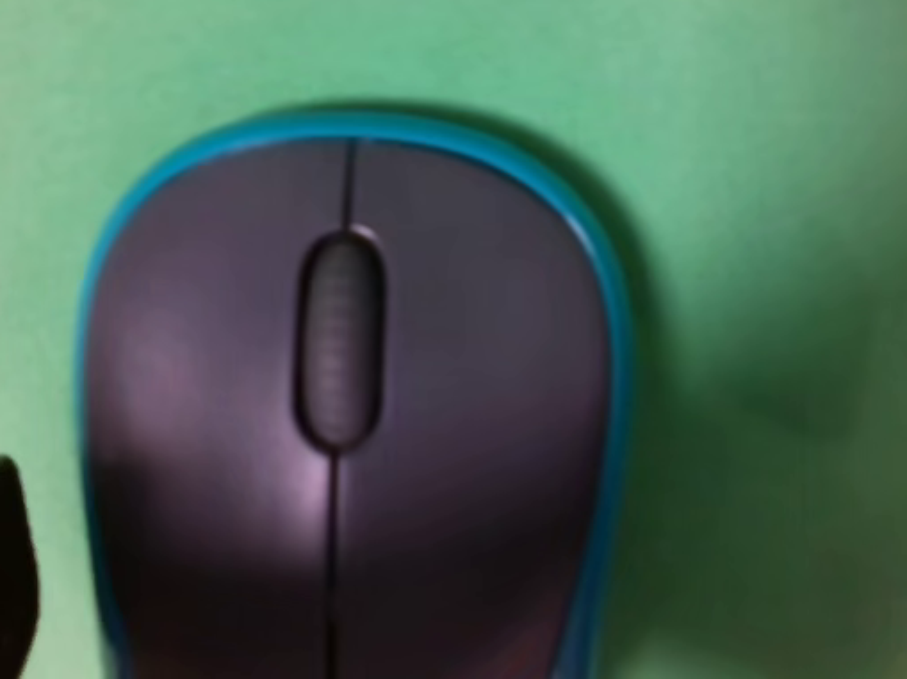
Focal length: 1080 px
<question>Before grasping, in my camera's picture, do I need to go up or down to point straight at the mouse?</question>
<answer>Up</answer>
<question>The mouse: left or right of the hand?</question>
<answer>Left</answer>
